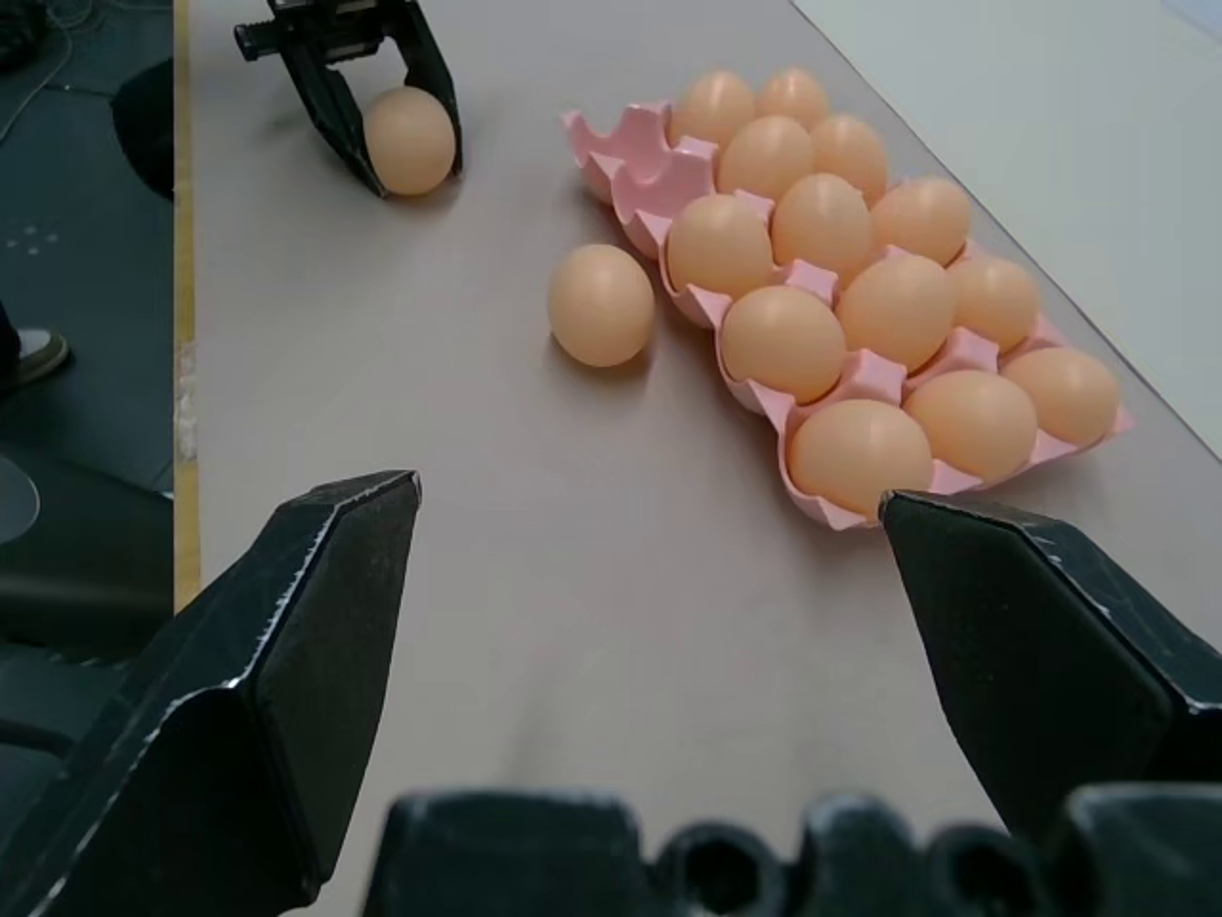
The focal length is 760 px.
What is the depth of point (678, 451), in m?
0.255
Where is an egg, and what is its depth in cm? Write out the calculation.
Position in the image: (860, 449)
Endpoints: (799, 430), (930, 481)
Size in the image = sqrt((930 - 799)^2 + (481 - 430)^2) = 141 px
Physical size ≈ 4.1 cm
Depth = focal length * physical size / size in the image = 760 * 4.1 / 141 = 22.1 cm
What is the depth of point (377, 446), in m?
0.241
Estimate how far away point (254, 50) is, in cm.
31.1
